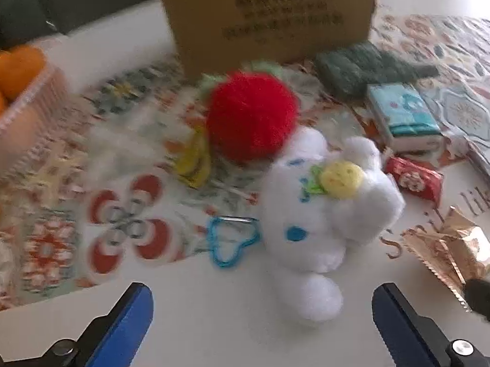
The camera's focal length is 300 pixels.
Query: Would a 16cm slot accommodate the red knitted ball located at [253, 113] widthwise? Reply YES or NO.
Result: YES
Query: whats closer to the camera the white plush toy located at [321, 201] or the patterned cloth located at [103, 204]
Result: The white plush toy is the nearer one.
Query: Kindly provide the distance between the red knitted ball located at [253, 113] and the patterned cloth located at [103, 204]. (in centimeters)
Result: Approximately 15.9cm.
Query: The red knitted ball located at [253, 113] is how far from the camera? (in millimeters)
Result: 212mm from the camera.
